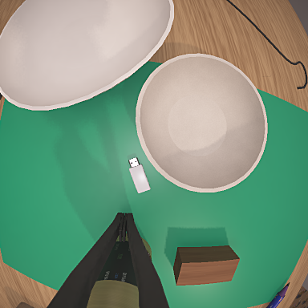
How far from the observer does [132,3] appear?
5.10 inches

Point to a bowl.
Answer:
(201, 123)

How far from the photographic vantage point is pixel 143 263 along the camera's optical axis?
0.073 m

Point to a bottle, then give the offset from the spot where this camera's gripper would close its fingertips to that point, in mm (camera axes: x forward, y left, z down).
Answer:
[117, 280], offset (-64, -5, 18)

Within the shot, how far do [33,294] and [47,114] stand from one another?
0.872 ft

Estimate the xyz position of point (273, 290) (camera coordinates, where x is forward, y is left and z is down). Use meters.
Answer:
(0.156, -0.190, 0.206)

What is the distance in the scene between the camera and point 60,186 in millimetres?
145

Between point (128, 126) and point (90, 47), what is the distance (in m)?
0.094

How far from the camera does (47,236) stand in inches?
5.71

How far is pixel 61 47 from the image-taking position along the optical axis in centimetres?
13.9

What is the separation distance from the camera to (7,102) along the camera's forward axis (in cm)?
14.1

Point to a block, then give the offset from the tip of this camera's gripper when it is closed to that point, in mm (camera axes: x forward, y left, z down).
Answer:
(205, 265), offset (-22, -72, 38)

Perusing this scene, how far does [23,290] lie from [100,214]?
21.4 cm

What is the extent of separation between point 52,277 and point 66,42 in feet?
0.918

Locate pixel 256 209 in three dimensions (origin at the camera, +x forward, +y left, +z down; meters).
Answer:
(0.151, -0.110, 0.057)

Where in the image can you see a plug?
[139, 175]

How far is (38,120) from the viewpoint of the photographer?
143 mm

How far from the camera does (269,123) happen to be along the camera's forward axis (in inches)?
5.94
